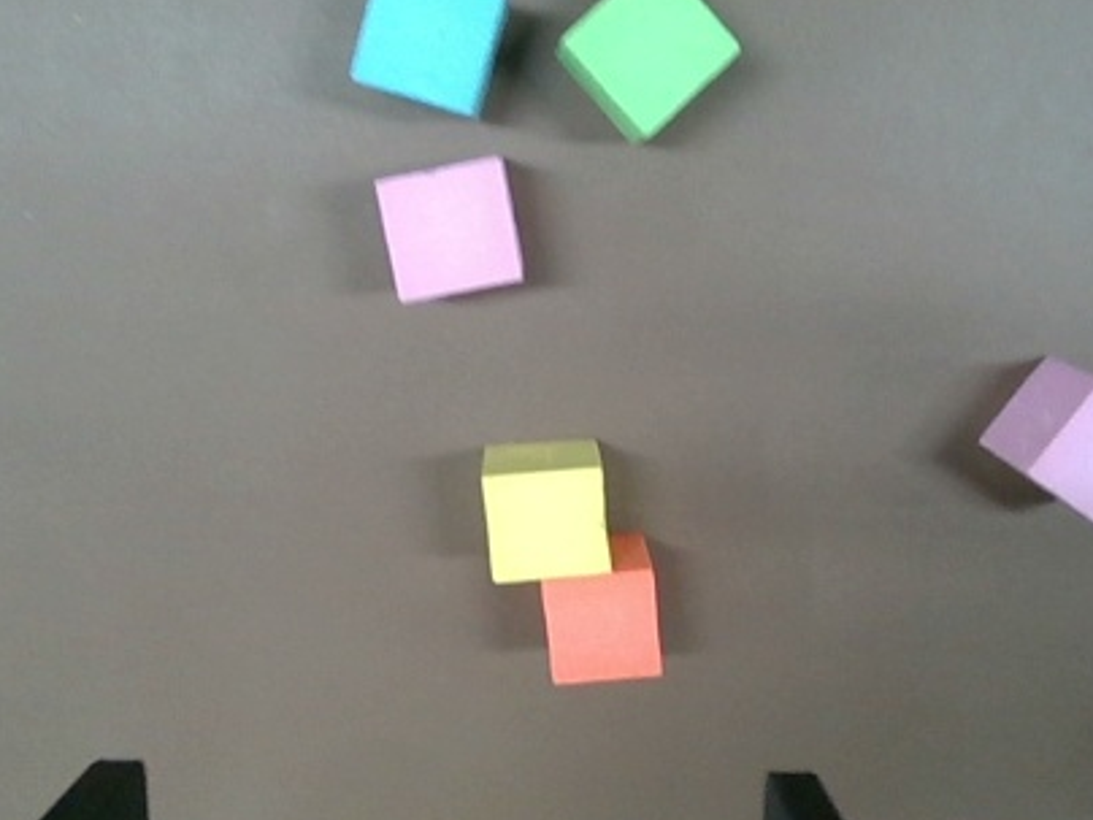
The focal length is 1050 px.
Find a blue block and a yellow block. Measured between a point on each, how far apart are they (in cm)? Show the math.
Blue block: at (434, 17), depth ≈ 48.5 cm
Yellow block: at (547, 531), depth ≈ 54.8 cm
Gap across the image ≈ 25.0 cm
Depth gap = 54.8 - 48.5 = 6.3 cm
Distance = sqrt(gap across the image^2 + depth gap^2) = sqrt(25.0^2 + 6.3^2) = 25.8 cm
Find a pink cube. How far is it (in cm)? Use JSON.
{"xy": [1070, 431], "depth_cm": 53.2}
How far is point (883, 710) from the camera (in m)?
0.636
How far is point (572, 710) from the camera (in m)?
0.638
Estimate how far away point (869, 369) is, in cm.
58.6
